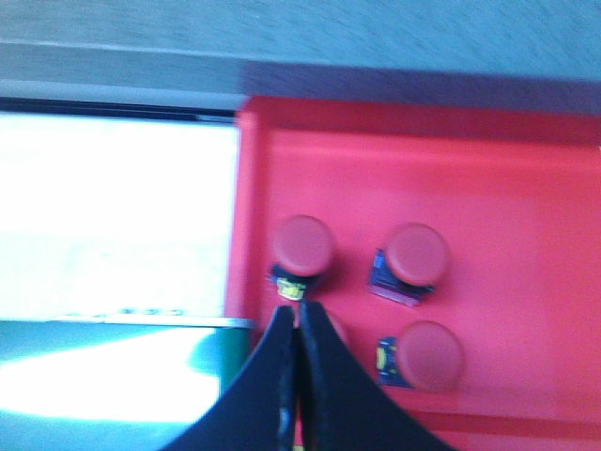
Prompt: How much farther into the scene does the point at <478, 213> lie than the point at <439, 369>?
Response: 11.9 cm

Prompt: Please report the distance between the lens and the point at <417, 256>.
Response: 27.8 cm

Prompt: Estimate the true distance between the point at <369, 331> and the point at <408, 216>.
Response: 9.7 cm

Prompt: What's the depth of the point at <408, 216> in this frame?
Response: 37.0 cm

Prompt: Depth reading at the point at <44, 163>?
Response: 37.6 cm

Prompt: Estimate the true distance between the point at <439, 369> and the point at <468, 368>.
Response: 8.9 cm

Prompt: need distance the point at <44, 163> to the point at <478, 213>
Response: 35.2 cm

